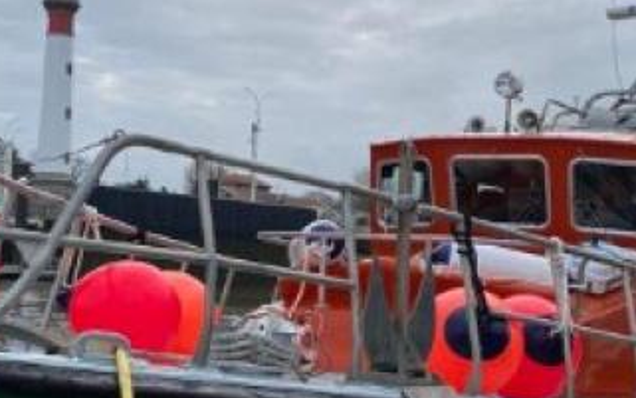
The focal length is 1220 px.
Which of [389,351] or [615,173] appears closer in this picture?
[389,351]

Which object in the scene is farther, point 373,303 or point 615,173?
point 615,173

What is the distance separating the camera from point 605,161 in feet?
21.3

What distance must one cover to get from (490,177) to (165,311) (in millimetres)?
2713

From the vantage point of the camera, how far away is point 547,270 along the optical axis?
5863mm

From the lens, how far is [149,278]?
4.69 meters

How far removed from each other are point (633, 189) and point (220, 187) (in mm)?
2650

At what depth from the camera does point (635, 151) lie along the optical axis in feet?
21.1

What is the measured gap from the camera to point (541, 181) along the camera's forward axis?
6601mm

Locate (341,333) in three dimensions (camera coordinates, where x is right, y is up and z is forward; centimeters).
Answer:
(12, -67, 606)

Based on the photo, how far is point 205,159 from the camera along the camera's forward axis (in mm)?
4168

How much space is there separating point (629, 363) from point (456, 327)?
127 centimetres

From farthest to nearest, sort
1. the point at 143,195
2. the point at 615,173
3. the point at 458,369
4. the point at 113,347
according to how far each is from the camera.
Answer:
the point at 143,195 → the point at 615,173 → the point at 458,369 → the point at 113,347

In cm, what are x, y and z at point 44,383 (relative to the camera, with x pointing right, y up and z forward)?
(-84, -57, 381)

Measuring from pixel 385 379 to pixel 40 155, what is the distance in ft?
135

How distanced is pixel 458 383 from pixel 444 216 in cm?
84

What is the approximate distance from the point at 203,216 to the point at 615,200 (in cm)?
311

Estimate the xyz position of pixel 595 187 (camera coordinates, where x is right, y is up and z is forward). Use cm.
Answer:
(150, 6, 656)

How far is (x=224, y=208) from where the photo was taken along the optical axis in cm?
3551

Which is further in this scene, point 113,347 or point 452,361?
point 452,361

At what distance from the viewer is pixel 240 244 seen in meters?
35.9

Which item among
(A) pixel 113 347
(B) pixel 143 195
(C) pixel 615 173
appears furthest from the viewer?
(B) pixel 143 195

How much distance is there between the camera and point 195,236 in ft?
110
